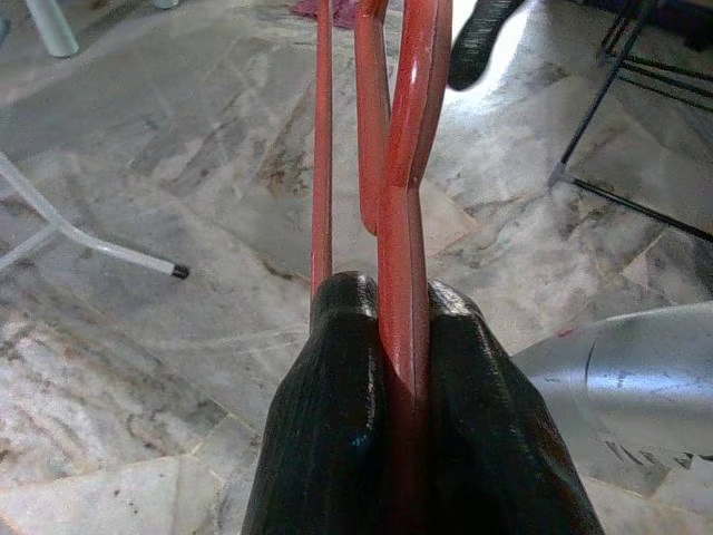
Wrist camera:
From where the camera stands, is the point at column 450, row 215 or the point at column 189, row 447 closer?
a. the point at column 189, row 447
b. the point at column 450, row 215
a. the point at column 189, row 447
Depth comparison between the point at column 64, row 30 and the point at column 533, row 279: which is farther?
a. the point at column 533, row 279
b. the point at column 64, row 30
b. the point at column 64, row 30
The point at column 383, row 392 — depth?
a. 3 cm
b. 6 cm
b. 6 cm
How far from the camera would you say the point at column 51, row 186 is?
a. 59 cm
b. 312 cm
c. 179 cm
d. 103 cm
d. 103 cm
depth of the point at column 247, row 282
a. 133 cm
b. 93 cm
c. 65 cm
b. 93 cm
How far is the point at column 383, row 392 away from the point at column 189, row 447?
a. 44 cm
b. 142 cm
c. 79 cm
c. 79 cm
